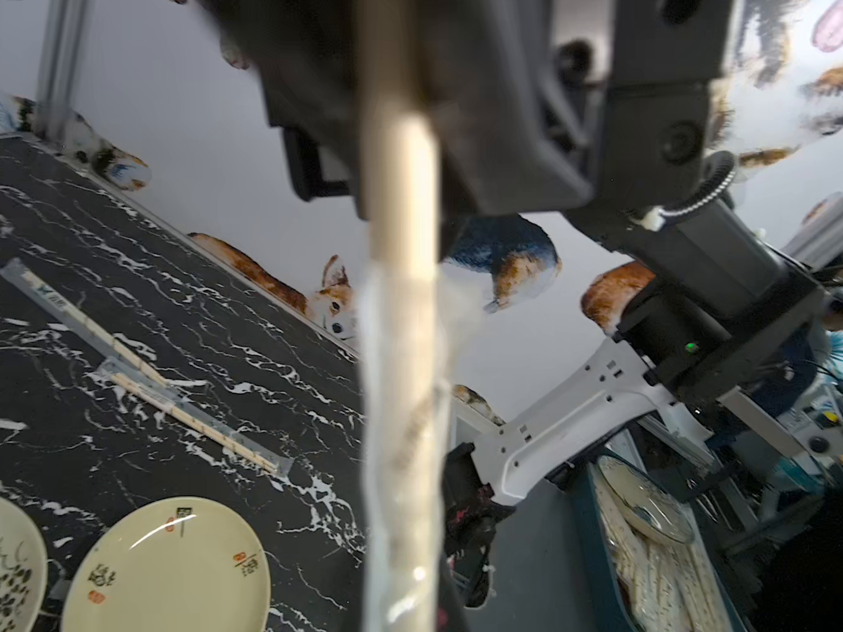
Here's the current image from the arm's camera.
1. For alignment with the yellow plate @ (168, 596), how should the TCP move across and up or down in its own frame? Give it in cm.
left by 19.4; down by 26.7
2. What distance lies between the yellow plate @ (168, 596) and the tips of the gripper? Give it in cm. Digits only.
35.8
